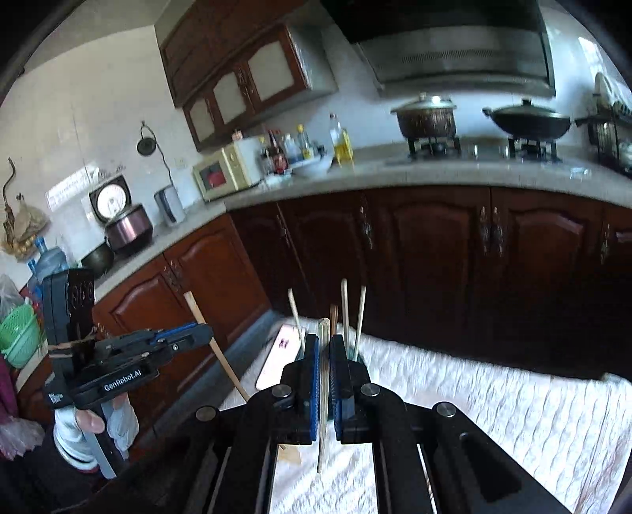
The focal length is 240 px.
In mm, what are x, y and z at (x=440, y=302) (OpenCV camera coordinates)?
(451, 78, 823)

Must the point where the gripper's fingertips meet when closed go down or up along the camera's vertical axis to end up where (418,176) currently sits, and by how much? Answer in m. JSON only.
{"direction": "up", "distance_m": 0.327}

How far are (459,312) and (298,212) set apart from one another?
0.73 meters

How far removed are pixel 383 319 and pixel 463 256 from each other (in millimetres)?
479

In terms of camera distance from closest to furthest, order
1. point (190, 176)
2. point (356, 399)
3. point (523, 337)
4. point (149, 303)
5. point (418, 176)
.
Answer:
1. point (356, 399)
2. point (418, 176)
3. point (523, 337)
4. point (149, 303)
5. point (190, 176)

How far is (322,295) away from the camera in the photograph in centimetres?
118.9

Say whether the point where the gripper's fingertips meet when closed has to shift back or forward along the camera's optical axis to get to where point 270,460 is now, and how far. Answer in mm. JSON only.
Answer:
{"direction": "back", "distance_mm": 73}

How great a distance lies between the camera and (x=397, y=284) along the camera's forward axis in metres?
0.89

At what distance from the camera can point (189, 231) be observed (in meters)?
1.05

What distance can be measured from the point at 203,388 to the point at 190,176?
1418 millimetres

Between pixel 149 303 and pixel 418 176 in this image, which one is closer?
pixel 418 176

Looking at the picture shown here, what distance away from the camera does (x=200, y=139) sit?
1375 millimetres

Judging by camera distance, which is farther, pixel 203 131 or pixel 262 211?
pixel 203 131

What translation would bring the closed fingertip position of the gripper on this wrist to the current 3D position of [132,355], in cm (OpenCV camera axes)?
(-14.3, 2.0, 1.1)

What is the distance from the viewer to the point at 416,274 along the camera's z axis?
2.679 feet

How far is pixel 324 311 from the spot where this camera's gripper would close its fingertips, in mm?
1134

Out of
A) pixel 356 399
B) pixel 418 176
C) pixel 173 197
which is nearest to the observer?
pixel 356 399

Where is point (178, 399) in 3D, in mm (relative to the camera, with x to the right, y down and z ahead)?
(-776, 657, 1075)

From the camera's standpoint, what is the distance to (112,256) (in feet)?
3.19

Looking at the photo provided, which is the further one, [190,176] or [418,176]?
[190,176]

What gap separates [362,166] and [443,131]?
1.069ft

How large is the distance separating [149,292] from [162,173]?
0.92 metres

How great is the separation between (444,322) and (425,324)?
0.274 ft

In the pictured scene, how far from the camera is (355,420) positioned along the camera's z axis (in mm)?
71

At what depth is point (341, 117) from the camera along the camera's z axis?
1.11 metres

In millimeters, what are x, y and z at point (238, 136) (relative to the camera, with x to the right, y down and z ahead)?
(-472, -850, 1198)

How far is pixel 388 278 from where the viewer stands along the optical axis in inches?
35.55
